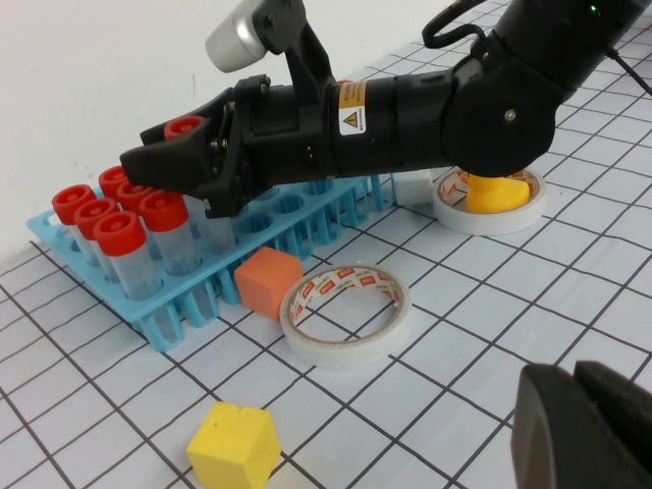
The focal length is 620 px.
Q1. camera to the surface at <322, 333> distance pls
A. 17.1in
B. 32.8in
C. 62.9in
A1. A

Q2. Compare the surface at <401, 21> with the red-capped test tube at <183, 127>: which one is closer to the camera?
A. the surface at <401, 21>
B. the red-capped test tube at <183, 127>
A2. B

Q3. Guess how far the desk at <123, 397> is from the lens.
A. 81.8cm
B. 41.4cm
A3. B

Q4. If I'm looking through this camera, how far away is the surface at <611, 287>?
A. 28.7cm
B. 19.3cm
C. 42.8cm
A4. C

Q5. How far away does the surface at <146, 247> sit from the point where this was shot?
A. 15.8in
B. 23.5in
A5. A

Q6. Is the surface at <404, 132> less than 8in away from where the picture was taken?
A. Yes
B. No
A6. B

